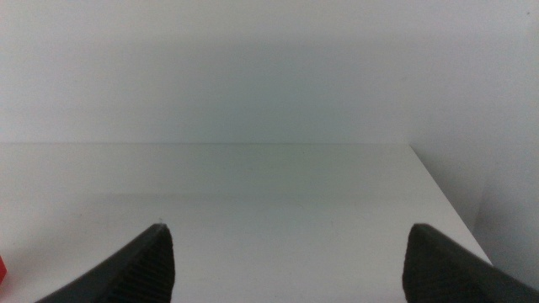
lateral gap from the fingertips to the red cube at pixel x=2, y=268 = left by 26.8cm
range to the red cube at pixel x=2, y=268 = 37.1cm
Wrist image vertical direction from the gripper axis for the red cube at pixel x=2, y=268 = down
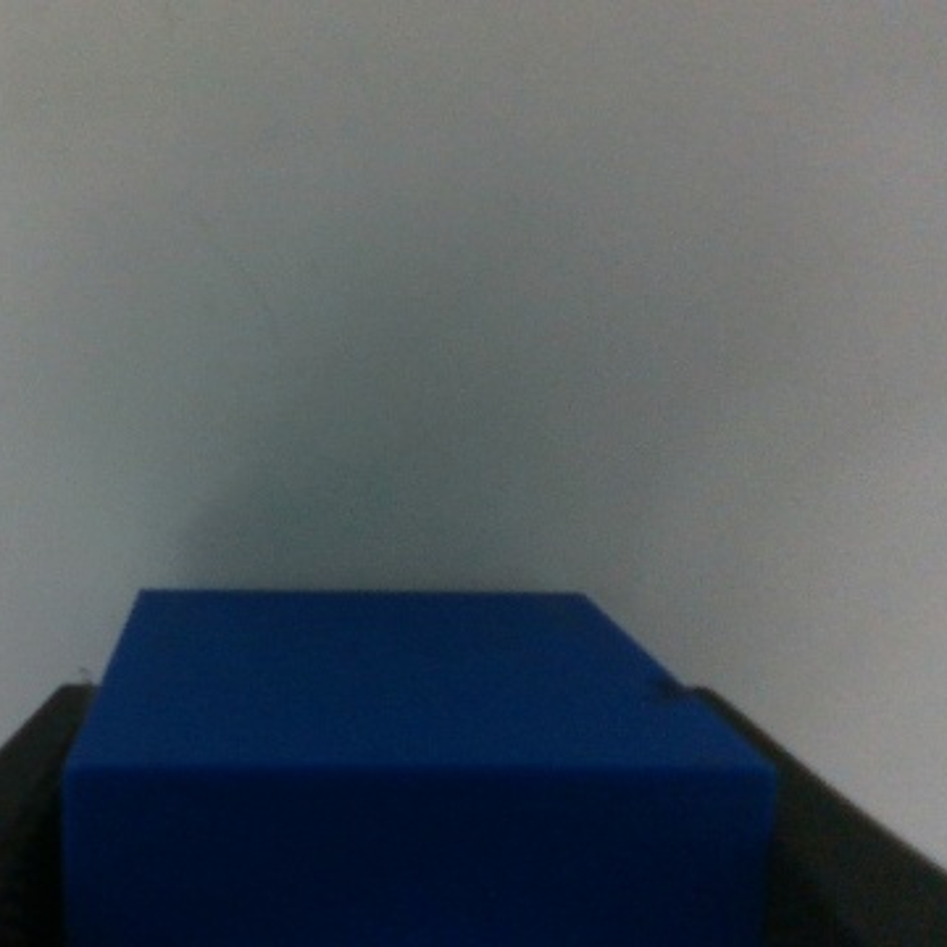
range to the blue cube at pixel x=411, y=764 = 9.7cm
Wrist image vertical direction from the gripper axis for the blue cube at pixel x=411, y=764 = up
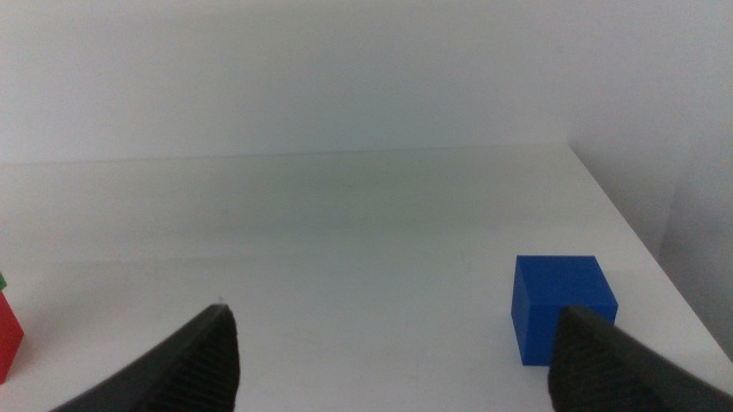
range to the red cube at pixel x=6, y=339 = 35.5cm
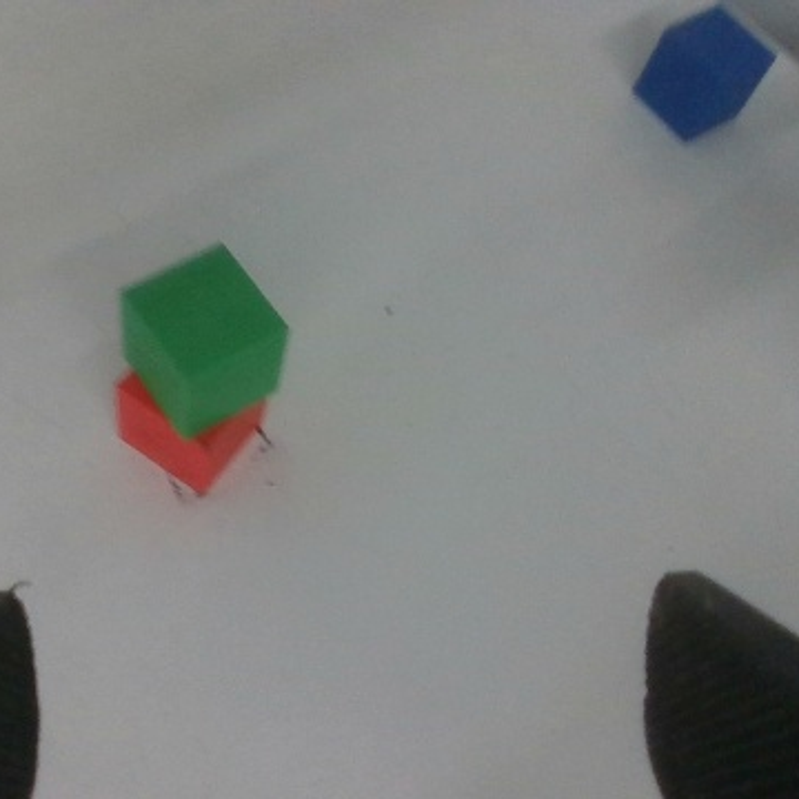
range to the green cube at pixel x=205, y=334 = 40.7cm
